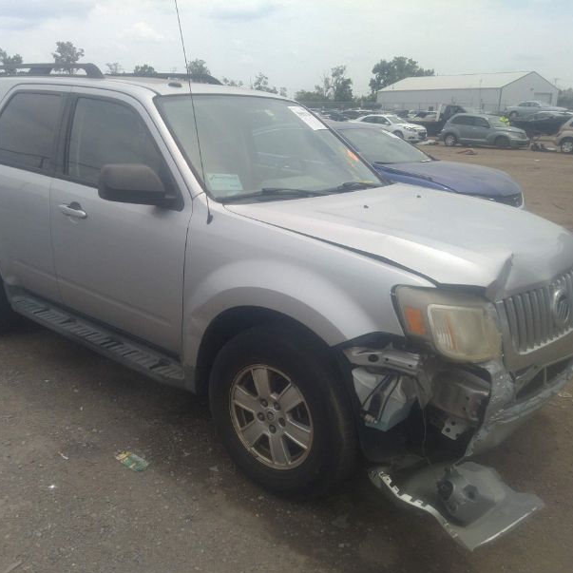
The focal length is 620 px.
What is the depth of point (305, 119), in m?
4.262
